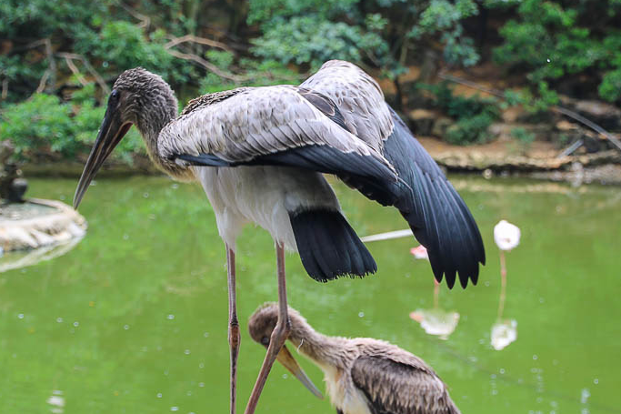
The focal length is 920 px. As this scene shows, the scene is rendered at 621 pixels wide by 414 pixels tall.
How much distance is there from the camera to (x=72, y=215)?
307 inches

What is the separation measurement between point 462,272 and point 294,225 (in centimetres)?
43

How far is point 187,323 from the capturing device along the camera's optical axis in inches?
216

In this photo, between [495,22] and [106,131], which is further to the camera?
[495,22]

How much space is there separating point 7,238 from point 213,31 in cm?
762

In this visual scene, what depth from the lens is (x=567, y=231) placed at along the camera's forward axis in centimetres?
837

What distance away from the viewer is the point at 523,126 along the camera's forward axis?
12620 millimetres

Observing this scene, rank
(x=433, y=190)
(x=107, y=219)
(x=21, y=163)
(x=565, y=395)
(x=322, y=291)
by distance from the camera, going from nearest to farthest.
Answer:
(x=433, y=190), (x=565, y=395), (x=322, y=291), (x=107, y=219), (x=21, y=163)

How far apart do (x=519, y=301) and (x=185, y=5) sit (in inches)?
352

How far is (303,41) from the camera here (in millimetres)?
11682

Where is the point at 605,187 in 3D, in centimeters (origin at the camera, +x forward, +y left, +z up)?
(1080, -350, 23)

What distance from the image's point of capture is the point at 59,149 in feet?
32.6

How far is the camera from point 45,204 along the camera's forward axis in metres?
8.25

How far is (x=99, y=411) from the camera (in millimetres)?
4126

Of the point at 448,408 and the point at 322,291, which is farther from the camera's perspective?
the point at 322,291

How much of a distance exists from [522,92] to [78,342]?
904 cm

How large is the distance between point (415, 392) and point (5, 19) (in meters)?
9.52

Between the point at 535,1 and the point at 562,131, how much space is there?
6.05ft

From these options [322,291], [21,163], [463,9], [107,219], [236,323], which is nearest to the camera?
[236,323]

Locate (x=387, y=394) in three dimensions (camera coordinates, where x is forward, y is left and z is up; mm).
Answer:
(3207, -271, -656)

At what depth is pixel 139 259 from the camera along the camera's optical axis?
7096mm

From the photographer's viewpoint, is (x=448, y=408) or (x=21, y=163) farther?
(x=21, y=163)

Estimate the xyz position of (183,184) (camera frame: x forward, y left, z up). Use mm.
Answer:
(10645, 1467, 262)
